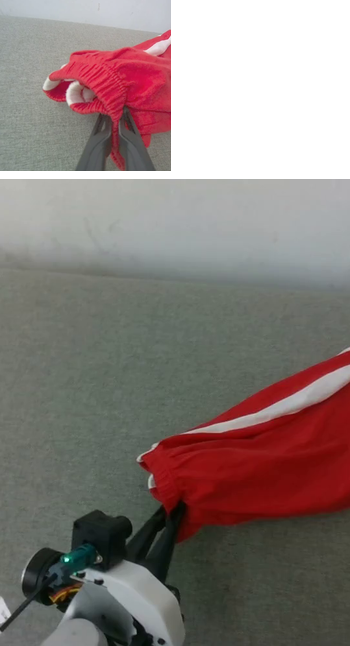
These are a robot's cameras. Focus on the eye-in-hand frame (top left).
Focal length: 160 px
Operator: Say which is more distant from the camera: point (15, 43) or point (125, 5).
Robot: Point (125, 5)
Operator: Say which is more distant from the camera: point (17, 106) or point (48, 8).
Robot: Point (48, 8)
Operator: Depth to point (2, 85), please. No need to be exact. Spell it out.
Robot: Nineteen centimetres
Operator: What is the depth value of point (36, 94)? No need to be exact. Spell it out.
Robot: Eighteen centimetres
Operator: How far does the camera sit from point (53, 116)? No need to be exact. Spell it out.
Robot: Sixteen centimetres
